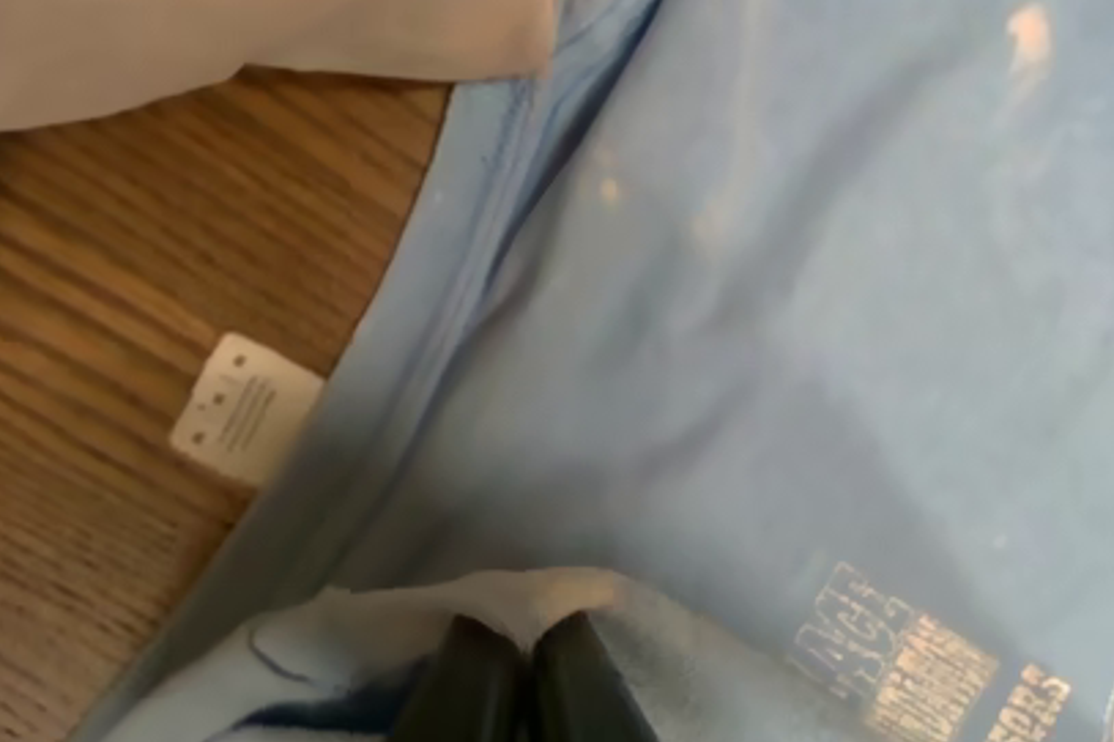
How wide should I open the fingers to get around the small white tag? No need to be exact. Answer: 1 inch
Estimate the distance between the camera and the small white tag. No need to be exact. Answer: 7 inches
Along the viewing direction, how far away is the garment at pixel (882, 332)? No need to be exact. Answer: 8 inches
